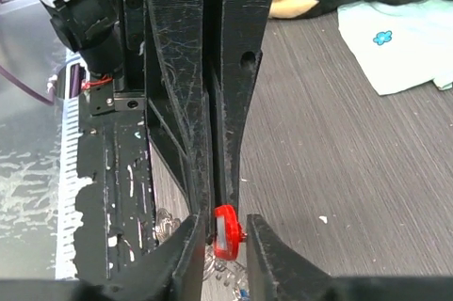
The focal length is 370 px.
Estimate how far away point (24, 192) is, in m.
0.508
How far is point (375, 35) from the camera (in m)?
0.529
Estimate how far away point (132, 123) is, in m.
0.536
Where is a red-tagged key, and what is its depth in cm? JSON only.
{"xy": [230, 234], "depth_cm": 15.2}
